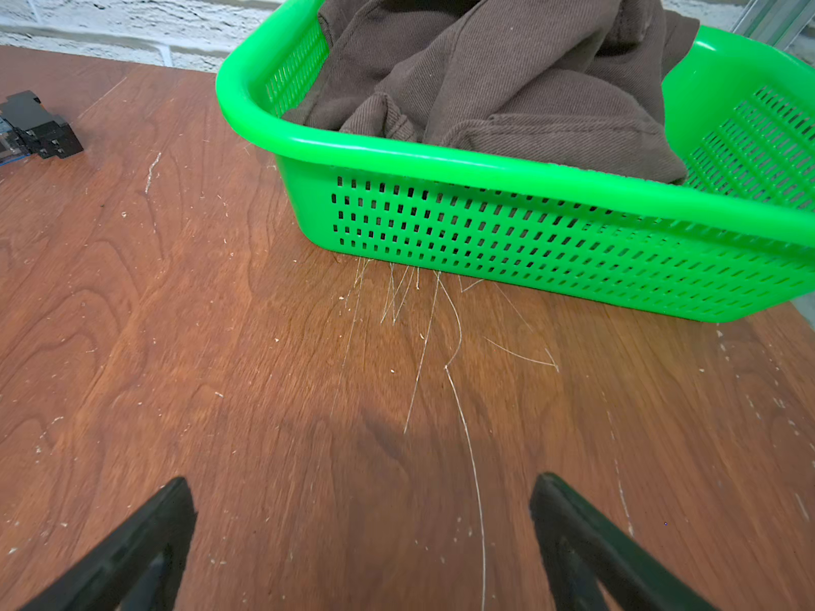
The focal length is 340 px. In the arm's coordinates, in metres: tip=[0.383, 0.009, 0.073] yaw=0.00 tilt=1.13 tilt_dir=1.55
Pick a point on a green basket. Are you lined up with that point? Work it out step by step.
Green basket: pixel (720, 247)
Where the gripper would land if lowered vertically: (364, 531)
Offset right in the image ≈ 0.170 m
Offset up in the image ≈ 0.105 m
Image right, in the arm's axes = (cos(yaw), sin(yaw)) = (cos(0.00), sin(0.00)) = (1.000, 0.000)
Image up, in the arm's axes = (-sin(yaw), cos(yaw)) = (0.000, 1.000)
Move = offset right · image right + offset up · image up = 0.170 · (1.000, 0.000) + 0.105 · (0.000, 1.000) = (0.170, 0.105) m
Goal = tip + move = (0.383, 0.009) + (0.170, 0.105) = (0.553, 0.114) m
Distance to move = √(0.170² + 0.105²) = 0.200 m
Lined up (within 0.02 m)? 0.200 ≥ 0.02, so no
